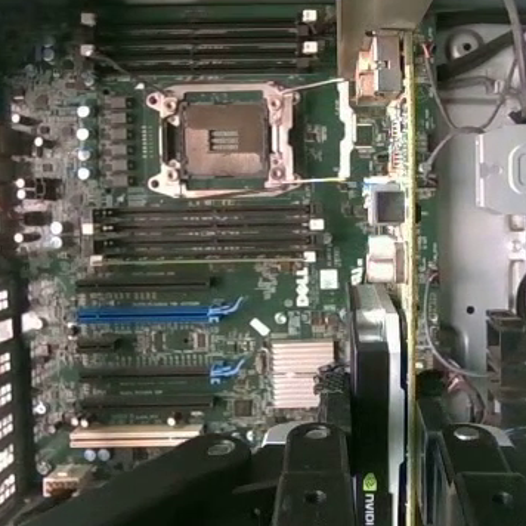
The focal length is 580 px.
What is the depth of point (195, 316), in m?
0.388
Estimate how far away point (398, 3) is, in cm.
13.0
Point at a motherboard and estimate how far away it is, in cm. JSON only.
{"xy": [210, 189], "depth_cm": 39.1}
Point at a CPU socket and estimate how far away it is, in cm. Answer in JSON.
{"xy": [223, 130], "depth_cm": 39.0}
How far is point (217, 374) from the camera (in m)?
0.384
